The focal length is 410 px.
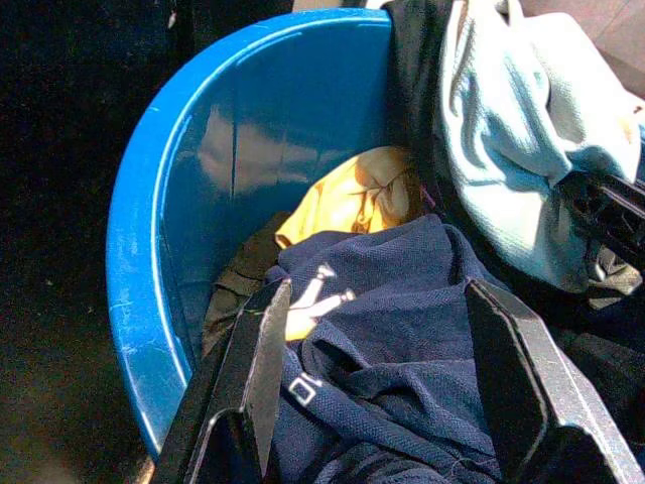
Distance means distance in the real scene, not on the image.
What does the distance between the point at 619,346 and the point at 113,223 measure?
24.8 cm

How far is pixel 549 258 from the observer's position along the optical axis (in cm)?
22.5

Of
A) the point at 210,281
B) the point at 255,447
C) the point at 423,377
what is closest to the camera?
the point at 255,447

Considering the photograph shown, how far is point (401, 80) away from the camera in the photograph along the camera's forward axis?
0.254 meters

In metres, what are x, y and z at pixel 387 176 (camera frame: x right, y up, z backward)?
(0.045, 0.048, -0.304)

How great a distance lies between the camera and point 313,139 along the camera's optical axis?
27.8 cm

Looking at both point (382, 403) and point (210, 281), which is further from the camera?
point (210, 281)

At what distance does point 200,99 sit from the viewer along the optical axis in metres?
0.163

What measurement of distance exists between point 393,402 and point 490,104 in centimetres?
14.8

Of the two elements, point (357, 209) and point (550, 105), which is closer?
point (550, 105)

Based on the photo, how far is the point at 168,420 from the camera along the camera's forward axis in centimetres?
9.1

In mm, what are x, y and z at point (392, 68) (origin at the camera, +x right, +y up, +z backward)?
(42, 111, -261)

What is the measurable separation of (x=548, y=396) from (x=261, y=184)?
22.1 centimetres

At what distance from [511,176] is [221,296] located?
18.3 cm

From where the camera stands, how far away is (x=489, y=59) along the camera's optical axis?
0.668 ft

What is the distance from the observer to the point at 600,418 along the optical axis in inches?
2.56

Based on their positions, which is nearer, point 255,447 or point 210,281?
point 255,447

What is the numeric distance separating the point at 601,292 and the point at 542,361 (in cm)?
19.9

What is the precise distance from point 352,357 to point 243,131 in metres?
0.128

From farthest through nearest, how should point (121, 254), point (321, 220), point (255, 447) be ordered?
point (321, 220), point (121, 254), point (255, 447)

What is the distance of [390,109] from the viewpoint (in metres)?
0.280

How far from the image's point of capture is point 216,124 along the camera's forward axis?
187 mm

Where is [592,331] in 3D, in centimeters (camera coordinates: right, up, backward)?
(15.4, -5.2, -23.8)
